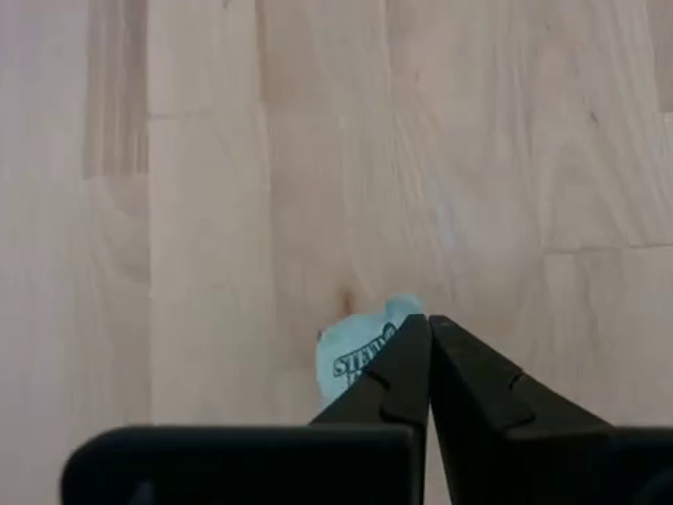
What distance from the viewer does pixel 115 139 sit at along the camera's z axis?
6.92 inches

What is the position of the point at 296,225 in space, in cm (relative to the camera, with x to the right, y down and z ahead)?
(-1.3, -0.9, 15.9)

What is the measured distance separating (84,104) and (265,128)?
7.2cm

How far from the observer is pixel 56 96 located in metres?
0.183

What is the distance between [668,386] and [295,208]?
135 millimetres

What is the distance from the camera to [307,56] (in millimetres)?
166

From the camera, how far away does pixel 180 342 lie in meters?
0.162

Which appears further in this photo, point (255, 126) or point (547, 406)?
point (255, 126)

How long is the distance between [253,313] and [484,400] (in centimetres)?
10.8

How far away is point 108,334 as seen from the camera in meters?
0.168

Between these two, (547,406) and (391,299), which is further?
(391,299)

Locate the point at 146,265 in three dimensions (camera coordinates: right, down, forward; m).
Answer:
(-0.067, 0.005, 0.168)

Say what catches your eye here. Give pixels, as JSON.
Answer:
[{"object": "pale green Stevia sachet", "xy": [354, 357]}]

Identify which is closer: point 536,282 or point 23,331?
point 536,282

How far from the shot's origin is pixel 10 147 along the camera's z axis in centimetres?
18.4

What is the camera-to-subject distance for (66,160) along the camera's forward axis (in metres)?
0.179

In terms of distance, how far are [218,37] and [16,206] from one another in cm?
9.9

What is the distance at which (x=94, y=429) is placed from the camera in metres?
0.164
